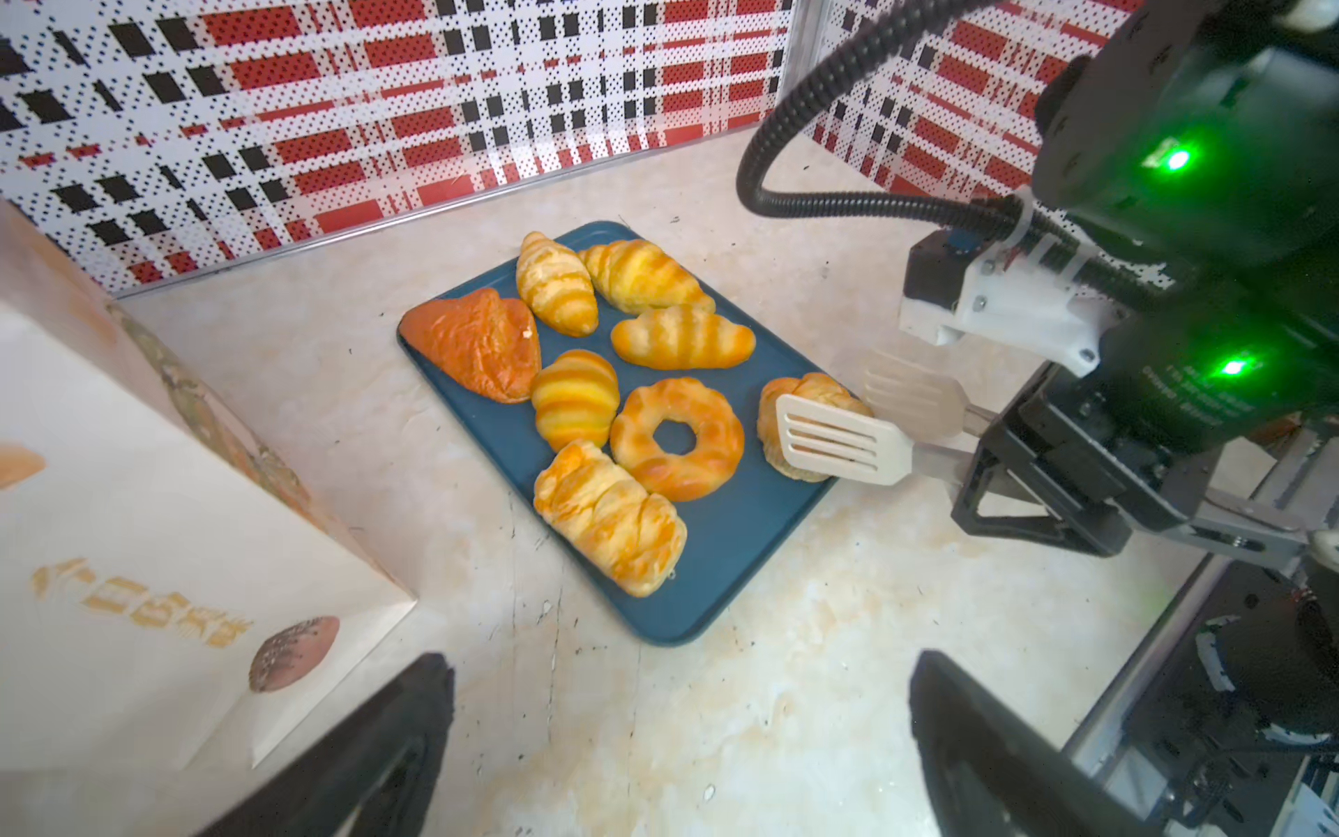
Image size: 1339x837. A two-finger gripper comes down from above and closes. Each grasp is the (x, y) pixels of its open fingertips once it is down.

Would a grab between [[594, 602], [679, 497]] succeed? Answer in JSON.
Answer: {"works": true}

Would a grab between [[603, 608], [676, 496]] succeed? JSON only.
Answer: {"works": true}

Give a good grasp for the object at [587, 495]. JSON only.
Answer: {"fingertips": [[559, 566], [643, 474]]}

